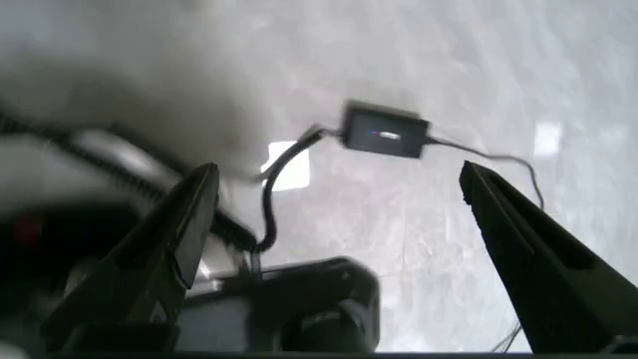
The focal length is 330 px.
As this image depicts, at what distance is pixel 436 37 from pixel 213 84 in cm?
49.5

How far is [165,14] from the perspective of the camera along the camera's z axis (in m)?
0.576

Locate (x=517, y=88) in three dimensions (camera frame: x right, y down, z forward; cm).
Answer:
(51.4, -23.4, 83.0)

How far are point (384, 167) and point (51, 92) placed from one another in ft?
2.240

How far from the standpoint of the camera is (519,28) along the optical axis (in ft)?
2.546

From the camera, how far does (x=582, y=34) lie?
0.830 m

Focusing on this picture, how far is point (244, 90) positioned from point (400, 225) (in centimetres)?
51.8

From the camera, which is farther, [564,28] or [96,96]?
[564,28]

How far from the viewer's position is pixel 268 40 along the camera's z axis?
25.06 inches

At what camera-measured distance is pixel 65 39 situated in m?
0.550

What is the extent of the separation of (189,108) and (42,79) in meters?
0.242

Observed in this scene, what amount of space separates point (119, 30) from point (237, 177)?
1.126 ft

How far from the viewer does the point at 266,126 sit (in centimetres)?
69.2

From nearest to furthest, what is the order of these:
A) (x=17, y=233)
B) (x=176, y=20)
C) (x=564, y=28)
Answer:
(x=17, y=233) < (x=176, y=20) < (x=564, y=28)

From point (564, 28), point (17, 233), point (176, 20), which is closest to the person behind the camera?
point (17, 233)

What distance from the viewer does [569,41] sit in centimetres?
82.7

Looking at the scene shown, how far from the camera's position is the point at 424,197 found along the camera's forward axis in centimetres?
85.4

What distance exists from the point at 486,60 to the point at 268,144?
0.559m

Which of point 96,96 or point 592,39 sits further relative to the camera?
point 592,39

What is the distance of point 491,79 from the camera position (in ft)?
2.623

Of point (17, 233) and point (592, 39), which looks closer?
point (17, 233)

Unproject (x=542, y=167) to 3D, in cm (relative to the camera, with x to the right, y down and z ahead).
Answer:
(66.0, -3.5, 94.7)

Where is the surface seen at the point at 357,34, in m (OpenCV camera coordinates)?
(0.083, -0.302, 0.677)
